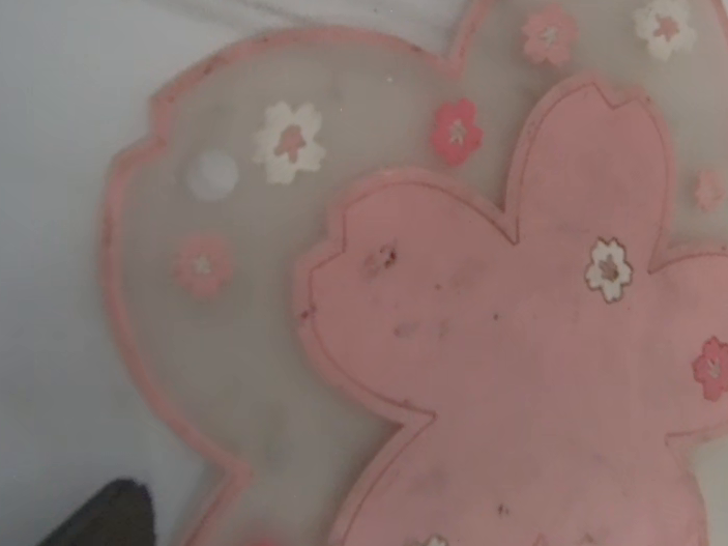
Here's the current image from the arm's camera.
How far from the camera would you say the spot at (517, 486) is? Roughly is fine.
5 in

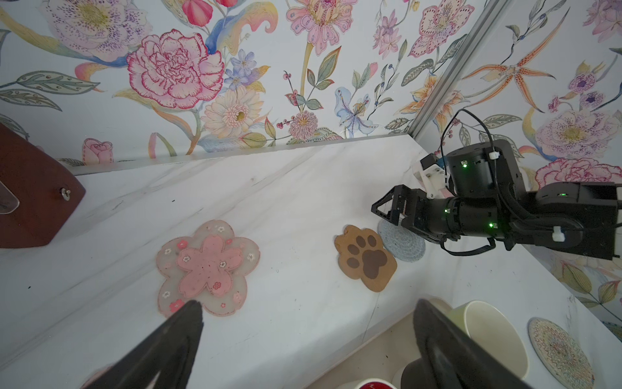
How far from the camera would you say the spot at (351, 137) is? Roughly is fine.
29 in

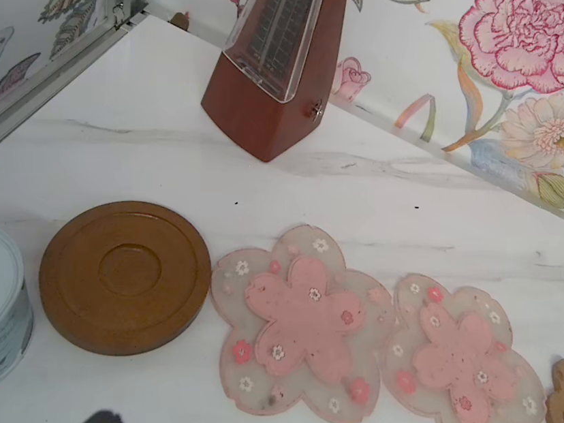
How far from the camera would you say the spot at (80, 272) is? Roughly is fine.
13 in

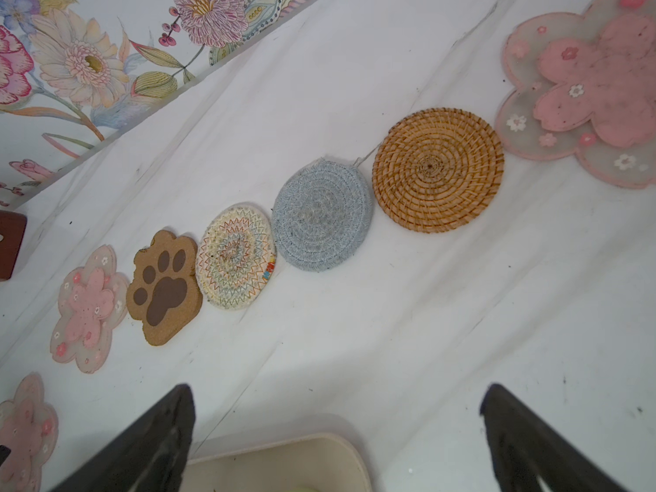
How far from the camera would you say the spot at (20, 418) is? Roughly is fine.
17 in

